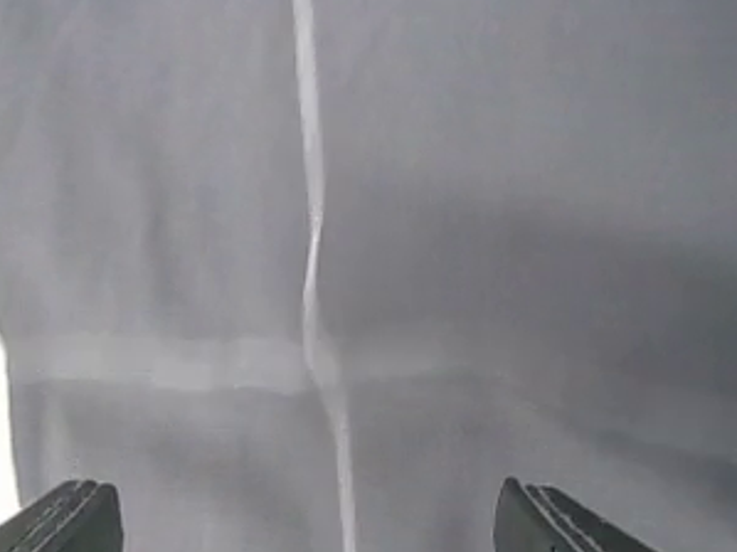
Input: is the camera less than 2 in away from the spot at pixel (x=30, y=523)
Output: no
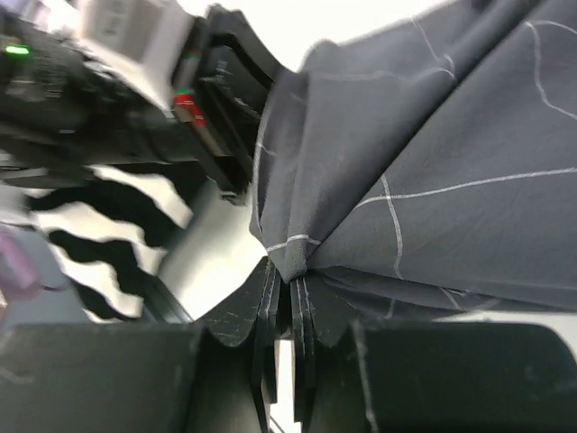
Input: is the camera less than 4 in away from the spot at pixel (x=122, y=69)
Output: no
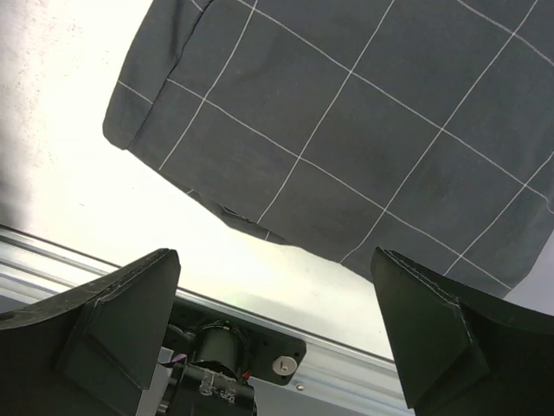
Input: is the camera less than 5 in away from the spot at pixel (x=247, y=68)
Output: no
